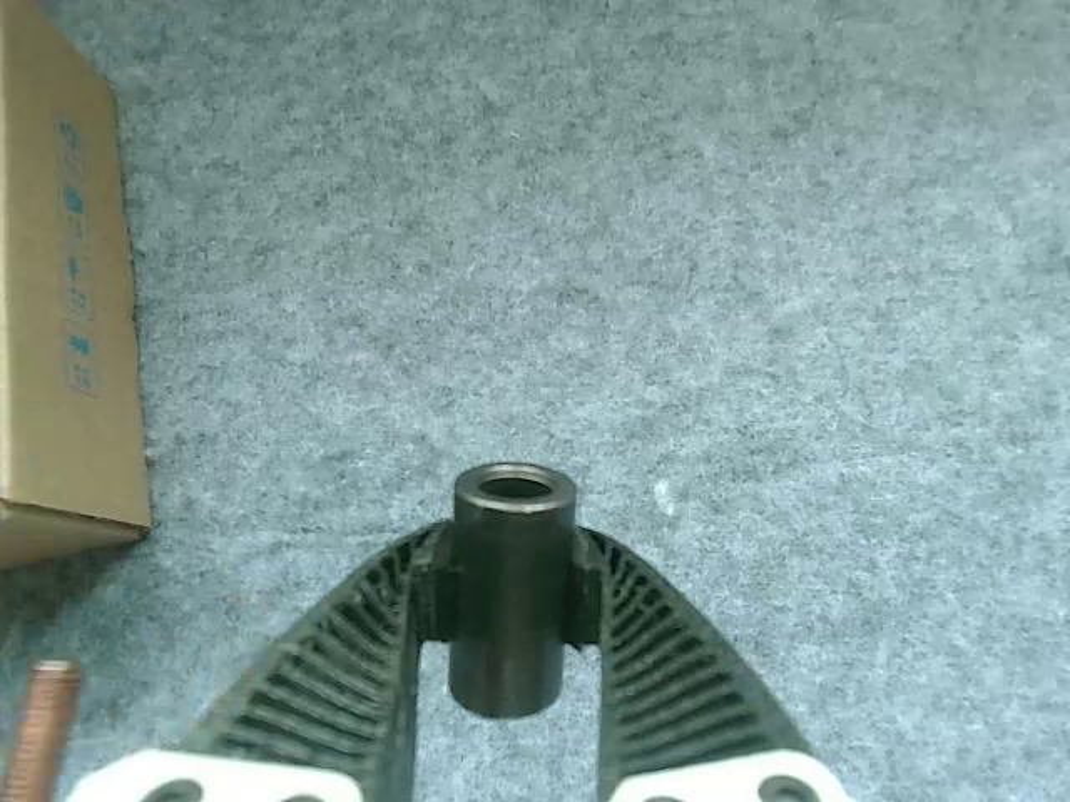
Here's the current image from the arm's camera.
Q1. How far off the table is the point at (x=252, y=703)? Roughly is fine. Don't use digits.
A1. twelve centimetres

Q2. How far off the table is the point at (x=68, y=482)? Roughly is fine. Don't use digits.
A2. three centimetres

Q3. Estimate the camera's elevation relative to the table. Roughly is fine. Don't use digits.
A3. twenty centimetres

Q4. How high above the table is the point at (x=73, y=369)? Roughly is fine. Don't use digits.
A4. three centimetres

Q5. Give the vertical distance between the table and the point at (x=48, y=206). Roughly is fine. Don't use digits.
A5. four centimetres

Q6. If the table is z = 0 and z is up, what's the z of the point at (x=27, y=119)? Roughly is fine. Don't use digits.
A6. four centimetres

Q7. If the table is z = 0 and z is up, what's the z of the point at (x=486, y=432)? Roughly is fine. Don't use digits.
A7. zero centimetres

